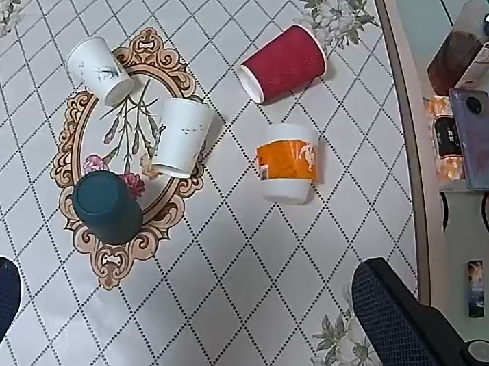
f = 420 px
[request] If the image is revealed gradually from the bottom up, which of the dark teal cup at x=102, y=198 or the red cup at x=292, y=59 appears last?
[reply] the red cup
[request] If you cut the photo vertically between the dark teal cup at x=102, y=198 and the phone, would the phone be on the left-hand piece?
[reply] no
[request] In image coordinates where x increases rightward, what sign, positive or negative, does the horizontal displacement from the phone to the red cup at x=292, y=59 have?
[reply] negative
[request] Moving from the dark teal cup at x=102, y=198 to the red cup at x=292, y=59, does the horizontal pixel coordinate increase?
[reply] yes
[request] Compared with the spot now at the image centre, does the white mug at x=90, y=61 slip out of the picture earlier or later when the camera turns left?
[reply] later
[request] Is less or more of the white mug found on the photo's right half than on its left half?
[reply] less
